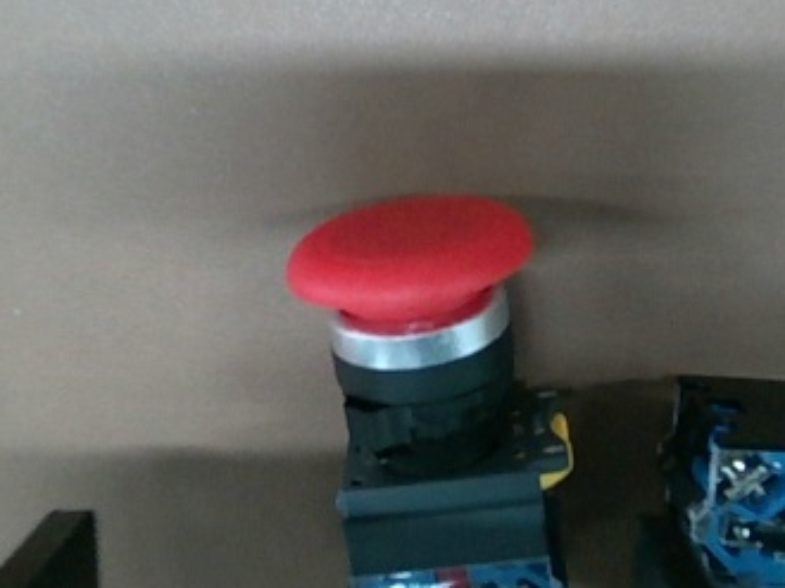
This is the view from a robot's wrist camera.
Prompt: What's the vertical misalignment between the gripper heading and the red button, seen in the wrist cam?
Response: Just 0.054 m up.

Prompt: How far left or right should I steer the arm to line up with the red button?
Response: Just about 0.009 m to the right.

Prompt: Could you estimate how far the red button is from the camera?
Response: Looks like 0.137 m.

